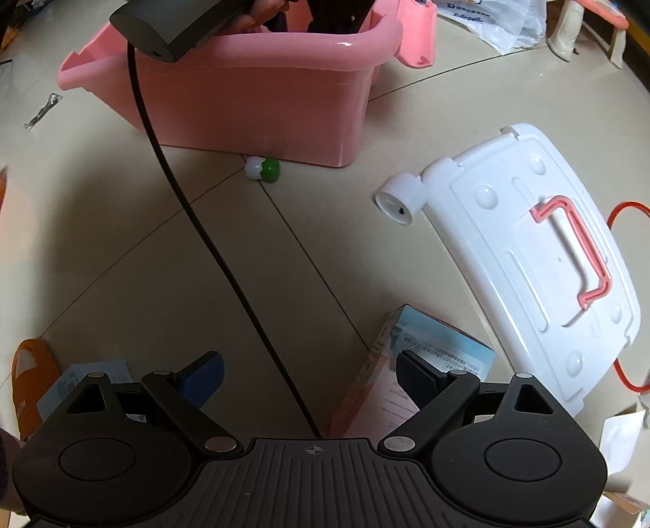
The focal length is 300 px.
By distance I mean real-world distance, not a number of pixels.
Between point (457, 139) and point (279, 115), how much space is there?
187mm

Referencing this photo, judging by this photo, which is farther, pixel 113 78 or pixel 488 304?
pixel 488 304

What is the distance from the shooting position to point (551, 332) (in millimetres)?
202

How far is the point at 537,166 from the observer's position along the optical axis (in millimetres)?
227

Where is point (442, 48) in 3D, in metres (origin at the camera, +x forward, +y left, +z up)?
(0.283, -0.175, 0.313)

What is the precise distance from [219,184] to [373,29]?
208 millimetres

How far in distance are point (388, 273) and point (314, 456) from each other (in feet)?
0.678

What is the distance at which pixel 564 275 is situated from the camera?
212 mm

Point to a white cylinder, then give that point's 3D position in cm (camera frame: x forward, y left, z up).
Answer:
(400, 196), at (22.1, -6.9, 6.7)

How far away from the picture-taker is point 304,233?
0.258m

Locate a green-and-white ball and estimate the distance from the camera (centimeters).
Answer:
[263,169], 25.1 centimeters

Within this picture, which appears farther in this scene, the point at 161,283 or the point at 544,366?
the point at 161,283

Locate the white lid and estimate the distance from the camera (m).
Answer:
(540, 260), 0.216 m

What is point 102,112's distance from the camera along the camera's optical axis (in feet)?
1.058

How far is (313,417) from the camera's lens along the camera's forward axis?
233 millimetres

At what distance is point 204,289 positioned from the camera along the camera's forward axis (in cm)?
25.9

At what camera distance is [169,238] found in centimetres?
27.1

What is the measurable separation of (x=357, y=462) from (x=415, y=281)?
20.9cm

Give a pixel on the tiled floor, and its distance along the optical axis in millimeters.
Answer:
(141,252), 272 millimeters

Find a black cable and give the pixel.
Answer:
[192,213]

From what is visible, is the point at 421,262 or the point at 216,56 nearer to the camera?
the point at 216,56

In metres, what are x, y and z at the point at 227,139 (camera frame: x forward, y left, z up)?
(0.245, 0.075, 0.130)
